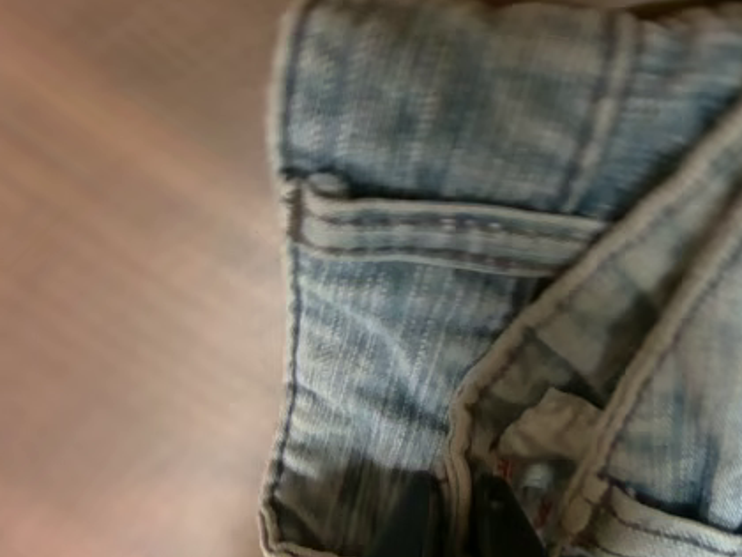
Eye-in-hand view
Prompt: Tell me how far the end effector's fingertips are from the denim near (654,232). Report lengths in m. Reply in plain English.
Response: From the end effector fingertips to the denim near (654,232) it is 0.056 metres.

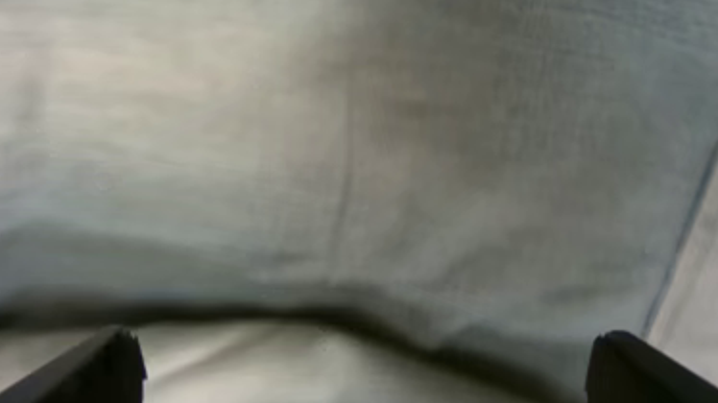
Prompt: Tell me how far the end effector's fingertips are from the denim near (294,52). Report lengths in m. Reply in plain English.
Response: From the end effector fingertips to the denim near (294,52) it is 0.135 metres.

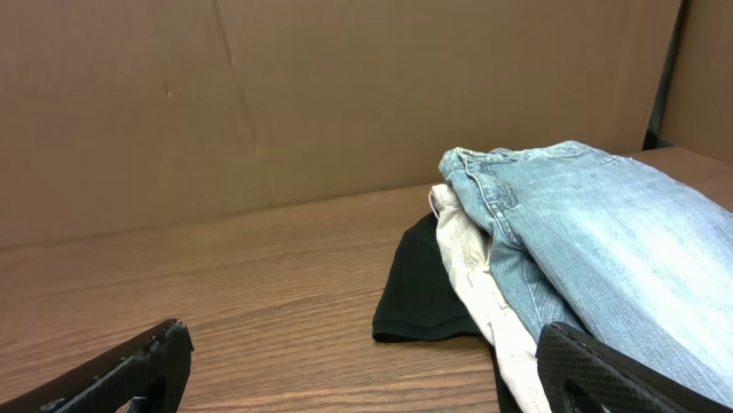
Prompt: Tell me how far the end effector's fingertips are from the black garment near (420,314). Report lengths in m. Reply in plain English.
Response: From the end effector fingertips to the black garment near (420,314) it is 0.270 metres.

